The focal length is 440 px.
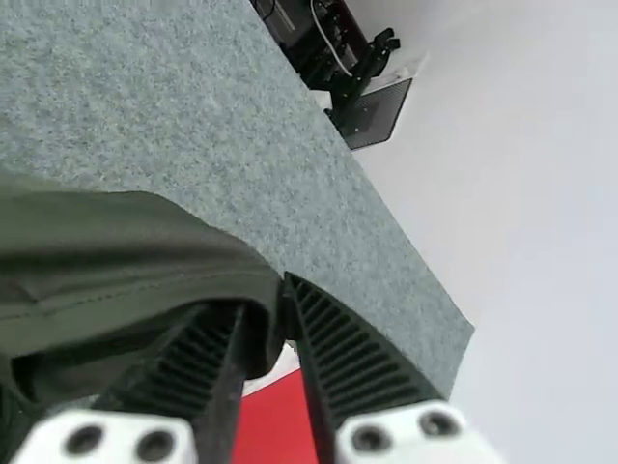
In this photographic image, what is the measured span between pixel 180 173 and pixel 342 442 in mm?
291

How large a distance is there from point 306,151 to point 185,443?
38.4 cm

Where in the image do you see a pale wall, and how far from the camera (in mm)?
(521, 145), 840 mm

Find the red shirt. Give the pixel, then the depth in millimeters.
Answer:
(271, 425), 296 millimeters

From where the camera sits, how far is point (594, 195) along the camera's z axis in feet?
2.244

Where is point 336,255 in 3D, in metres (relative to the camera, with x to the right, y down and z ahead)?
(0.034, 0.030, 0.451)

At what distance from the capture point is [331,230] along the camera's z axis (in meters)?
0.449

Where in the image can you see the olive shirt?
(117, 251)

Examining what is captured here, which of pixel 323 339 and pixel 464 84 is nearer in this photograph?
pixel 323 339

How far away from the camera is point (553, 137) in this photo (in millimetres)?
802

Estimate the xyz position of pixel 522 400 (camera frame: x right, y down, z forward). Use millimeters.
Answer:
(278, 221, 560)

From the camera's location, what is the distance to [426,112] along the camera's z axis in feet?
3.646

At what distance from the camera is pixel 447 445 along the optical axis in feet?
0.238

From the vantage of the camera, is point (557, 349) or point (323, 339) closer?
point (323, 339)

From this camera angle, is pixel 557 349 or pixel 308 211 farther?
pixel 557 349

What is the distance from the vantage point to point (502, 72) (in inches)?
39.91

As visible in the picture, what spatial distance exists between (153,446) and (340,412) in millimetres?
34

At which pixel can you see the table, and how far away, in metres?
(146, 97), 0.325 metres

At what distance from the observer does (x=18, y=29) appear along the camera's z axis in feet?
0.884

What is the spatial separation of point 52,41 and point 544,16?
1.104 meters

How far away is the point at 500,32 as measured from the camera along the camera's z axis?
111.3 centimetres
